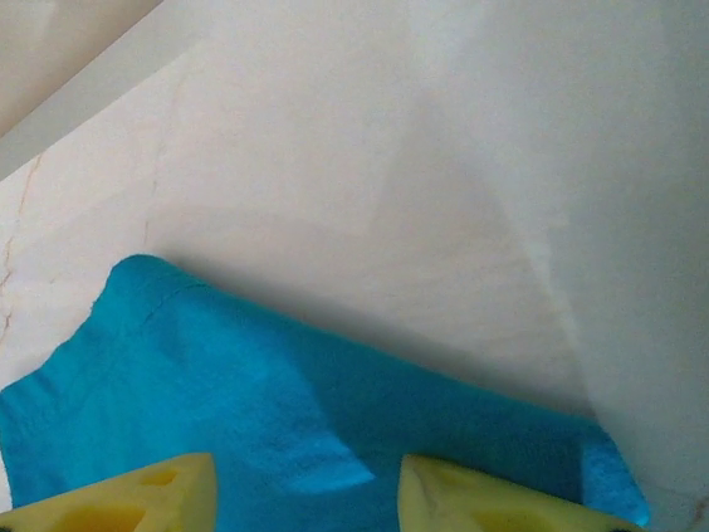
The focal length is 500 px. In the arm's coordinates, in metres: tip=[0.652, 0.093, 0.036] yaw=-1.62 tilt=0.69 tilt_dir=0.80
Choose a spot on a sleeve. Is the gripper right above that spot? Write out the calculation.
Sleeve: at (282, 377)
Going straight down, the gripper lands at: (329, 467)
Error right in the image ≈ -0.010 m
Error up in the image ≈ 0.018 m
Image right, in the arm's axes = (cos(yaw), sin(yaw)) = (cos(-1.62), sin(-1.62)) = (-0.049, -0.999)
Image up, in the arm's axes = (-sin(yaw), cos(yaw)) = (0.999, -0.049)
Move = error right · image right + error up · image up = -0.010 · (-0.049, -0.999) + 0.018 · (0.999, -0.049) = (0.018, 0.009) m
Target = tip + move = (0.652, 0.093) + (0.018, 0.009) = (0.670, 0.102) m
Length of the move = √(0.018² + 0.009²) = 0.02012 m
Lined up (within 0.02 m)? 0.02012 ≥ 0.02, so no
